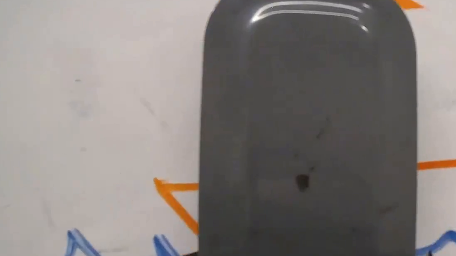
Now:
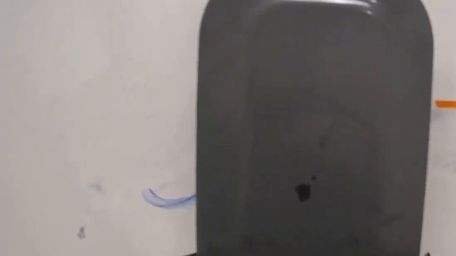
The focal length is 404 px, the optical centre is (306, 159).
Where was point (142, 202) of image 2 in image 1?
out of view
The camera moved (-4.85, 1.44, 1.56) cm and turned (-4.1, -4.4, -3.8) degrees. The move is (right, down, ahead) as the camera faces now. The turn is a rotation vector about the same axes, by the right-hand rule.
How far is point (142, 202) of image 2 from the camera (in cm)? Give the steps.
Same point in image 1: out of view, so can't triangulate
Depth ≈ 13.4 cm
